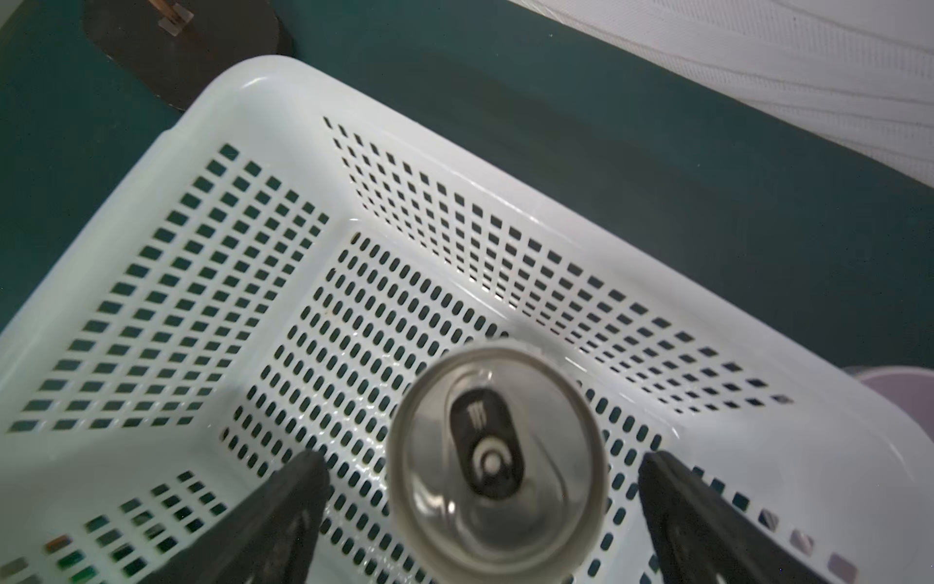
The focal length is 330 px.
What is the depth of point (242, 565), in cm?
6.4
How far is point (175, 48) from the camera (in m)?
0.30
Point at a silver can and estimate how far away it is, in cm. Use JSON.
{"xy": [497, 457], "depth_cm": 8.1}
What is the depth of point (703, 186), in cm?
24.8
